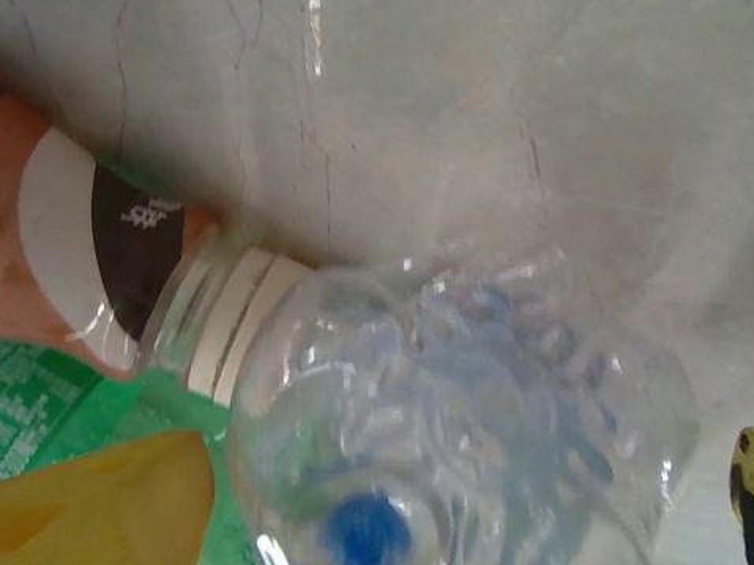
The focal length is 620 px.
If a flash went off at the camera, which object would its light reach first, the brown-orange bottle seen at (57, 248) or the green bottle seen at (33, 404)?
The brown-orange bottle.
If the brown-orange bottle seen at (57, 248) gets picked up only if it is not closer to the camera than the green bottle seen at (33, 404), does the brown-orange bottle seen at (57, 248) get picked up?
No.
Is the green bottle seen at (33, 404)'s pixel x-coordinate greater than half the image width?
No.
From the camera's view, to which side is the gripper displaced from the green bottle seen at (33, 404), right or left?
Right.
